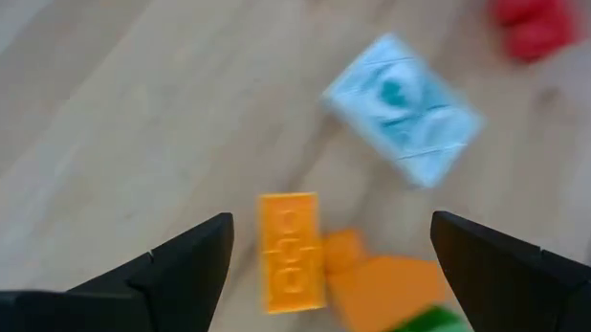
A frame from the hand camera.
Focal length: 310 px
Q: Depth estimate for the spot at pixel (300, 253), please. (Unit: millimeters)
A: 169 mm
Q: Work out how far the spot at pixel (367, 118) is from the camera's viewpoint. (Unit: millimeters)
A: 194 mm
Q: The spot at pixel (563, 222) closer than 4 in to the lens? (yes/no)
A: no
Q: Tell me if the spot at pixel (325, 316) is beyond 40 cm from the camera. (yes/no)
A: no
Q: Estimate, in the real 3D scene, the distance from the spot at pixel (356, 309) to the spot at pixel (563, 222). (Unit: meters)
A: 0.183 m
